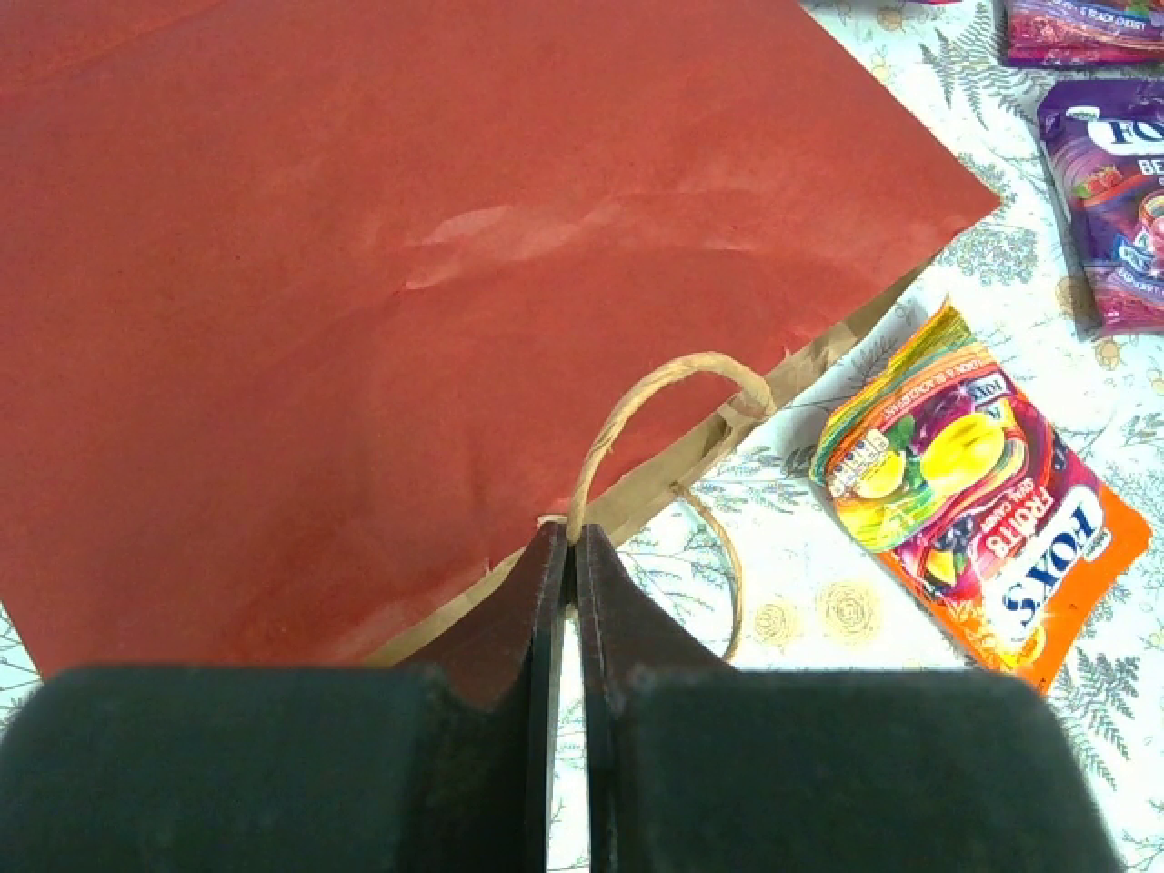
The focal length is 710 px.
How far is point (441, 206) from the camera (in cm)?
21.3
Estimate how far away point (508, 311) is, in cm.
20.6
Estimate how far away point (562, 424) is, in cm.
19.7
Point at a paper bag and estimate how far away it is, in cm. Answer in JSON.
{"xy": [346, 262], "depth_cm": 20.4}
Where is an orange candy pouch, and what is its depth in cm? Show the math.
Position in the image: (939, 464)
Endpoints: (867, 385), (1089, 611)
Span in pixels = √((1089 - 867)² + (611 - 385)²) = 317 px
Physical span ≈ 17.2 cm
Depth = focal length × physical span / span in pixels = 710 × 17.2 / 317 = 38.5 cm
